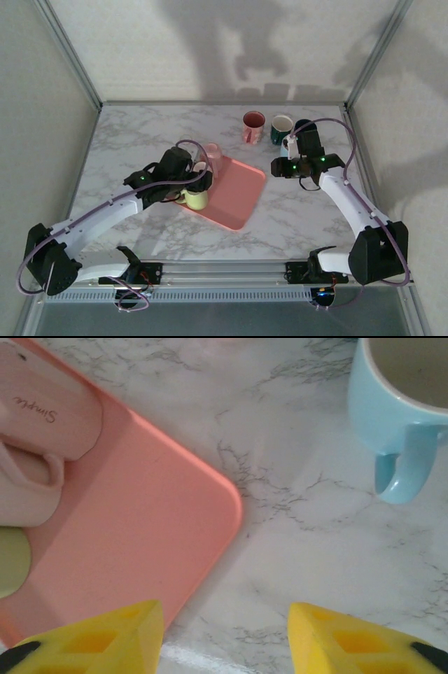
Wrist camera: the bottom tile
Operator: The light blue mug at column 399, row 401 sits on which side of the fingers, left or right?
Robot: I'm going with right.
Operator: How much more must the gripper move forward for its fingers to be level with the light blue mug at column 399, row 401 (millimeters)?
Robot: 60 mm.
